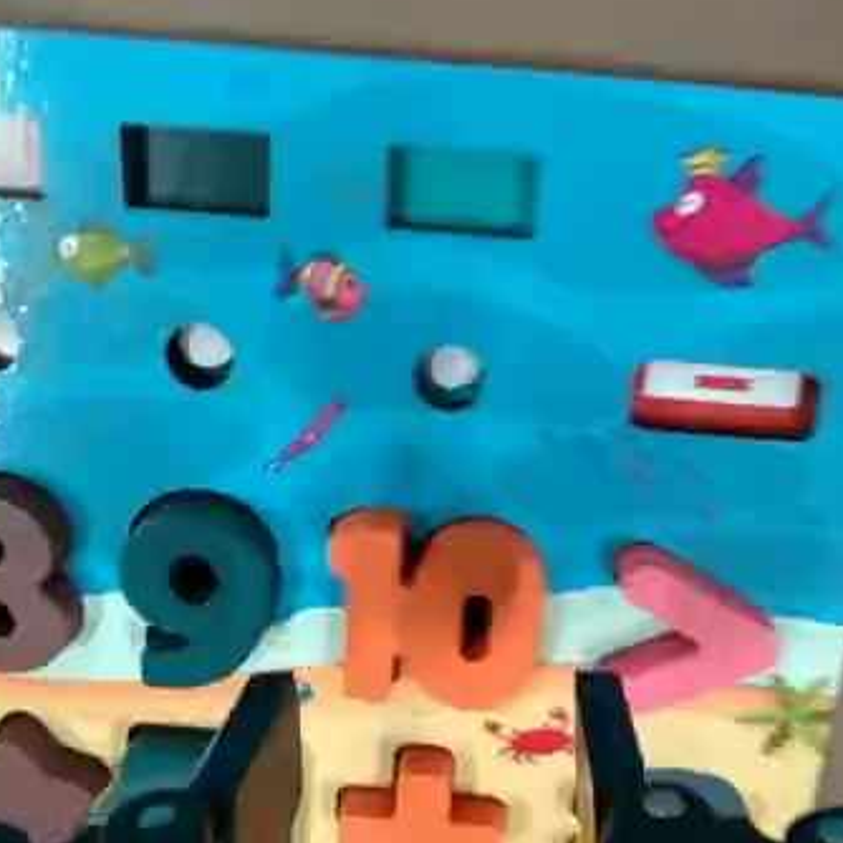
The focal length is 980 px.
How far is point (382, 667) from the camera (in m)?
0.199
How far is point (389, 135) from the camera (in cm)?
17.4
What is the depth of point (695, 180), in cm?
17.4
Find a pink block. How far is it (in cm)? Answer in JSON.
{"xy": [720, 642], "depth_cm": 19.3}
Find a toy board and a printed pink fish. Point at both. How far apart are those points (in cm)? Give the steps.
Toy board: pixel (142, 374), depth ≈ 19.0 cm
Printed pink fish: pixel (331, 286), depth ≈ 18.3 cm
Difference in the image plane ≈ 4.2 cm
Depth difference = 19.0 − 18.3 = 0.7 cm
Straight-line distance = √(difference in the image plane² + depth difference²) = √(4.2² + 0.7²) = 4.3 cm
